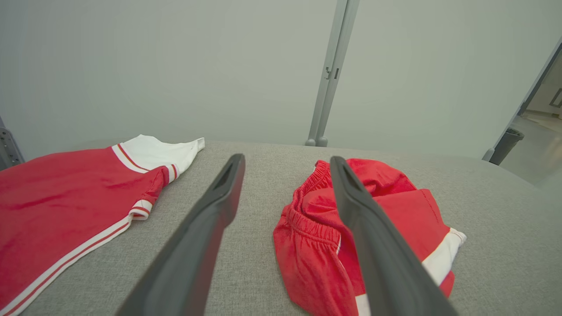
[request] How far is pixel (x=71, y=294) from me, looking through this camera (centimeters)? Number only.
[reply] 16.6
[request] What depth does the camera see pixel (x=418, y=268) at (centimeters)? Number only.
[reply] 5.6
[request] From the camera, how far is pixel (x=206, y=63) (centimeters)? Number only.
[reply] 59.2
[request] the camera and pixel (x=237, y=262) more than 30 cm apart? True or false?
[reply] false
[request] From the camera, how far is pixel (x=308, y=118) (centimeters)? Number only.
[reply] 73.8
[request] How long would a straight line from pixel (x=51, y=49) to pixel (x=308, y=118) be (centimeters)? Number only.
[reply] 72.4
